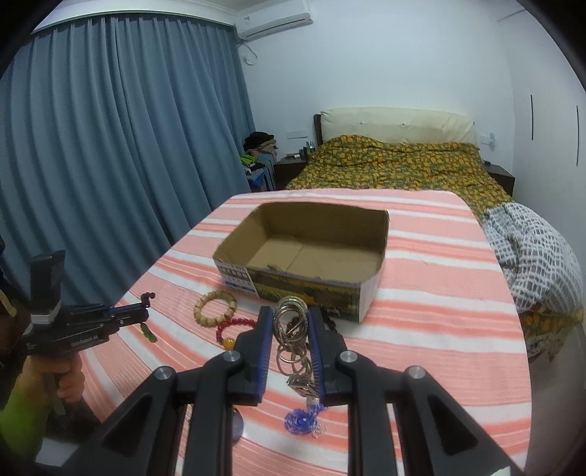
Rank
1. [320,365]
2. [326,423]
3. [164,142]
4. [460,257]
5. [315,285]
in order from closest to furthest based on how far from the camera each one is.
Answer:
1. [320,365]
2. [326,423]
3. [315,285]
4. [460,257]
5. [164,142]

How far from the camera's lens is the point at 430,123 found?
1587mm

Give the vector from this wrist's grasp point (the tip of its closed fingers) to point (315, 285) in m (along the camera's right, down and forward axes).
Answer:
(0.037, 0.010, 0.183)

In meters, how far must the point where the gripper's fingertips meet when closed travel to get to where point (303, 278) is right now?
0.19

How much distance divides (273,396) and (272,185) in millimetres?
2474

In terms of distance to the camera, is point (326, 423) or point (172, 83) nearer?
point (326, 423)

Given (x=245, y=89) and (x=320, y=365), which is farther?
(x=245, y=89)

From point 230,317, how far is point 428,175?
1796 mm

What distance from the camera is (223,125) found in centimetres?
178.4

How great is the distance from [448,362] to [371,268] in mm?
227

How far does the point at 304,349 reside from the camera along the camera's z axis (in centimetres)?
12.4

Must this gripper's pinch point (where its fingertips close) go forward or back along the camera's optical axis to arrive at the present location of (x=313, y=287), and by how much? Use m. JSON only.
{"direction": "forward", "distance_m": 0.187}

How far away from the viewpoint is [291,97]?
2104mm

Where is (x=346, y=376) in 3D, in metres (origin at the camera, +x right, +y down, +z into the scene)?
(0.020, 0.042, 0.067)

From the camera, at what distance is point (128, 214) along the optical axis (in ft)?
3.88

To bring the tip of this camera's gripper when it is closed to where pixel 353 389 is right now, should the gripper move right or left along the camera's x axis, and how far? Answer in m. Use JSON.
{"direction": "right", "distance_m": 0.019}

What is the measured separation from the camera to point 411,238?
1.494ft

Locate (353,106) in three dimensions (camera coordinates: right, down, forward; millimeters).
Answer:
(677, -1527, 1918)

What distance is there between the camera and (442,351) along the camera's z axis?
24.1 cm

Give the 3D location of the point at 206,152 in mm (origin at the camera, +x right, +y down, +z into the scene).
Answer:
(-706, -868, 1708)

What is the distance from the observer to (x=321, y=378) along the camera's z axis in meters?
0.07

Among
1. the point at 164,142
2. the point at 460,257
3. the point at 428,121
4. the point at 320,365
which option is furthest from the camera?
the point at 428,121

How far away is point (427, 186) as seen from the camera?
1.32 metres

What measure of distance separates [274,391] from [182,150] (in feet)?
5.95

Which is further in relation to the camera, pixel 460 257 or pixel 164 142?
pixel 164 142

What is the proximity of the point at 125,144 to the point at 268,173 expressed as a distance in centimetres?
160.2

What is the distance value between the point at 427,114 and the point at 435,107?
170mm
